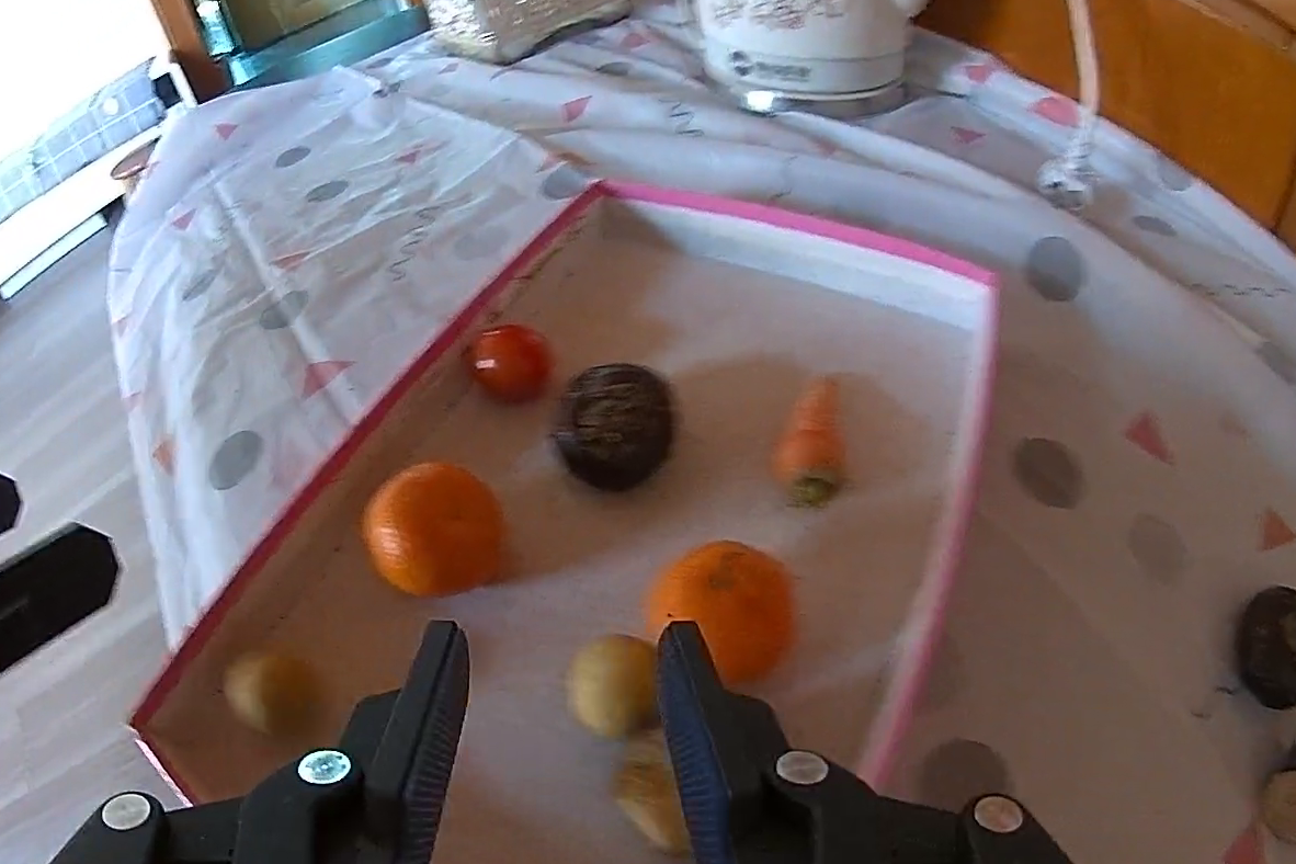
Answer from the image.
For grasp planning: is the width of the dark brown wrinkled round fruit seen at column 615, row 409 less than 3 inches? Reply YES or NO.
YES
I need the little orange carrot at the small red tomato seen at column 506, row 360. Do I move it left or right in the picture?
left
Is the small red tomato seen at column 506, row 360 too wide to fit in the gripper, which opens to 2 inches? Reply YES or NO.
NO
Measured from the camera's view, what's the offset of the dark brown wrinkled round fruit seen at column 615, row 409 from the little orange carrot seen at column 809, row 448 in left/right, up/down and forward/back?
2.4 inches to the left; 0.5 inches up; 0.6 inches forward
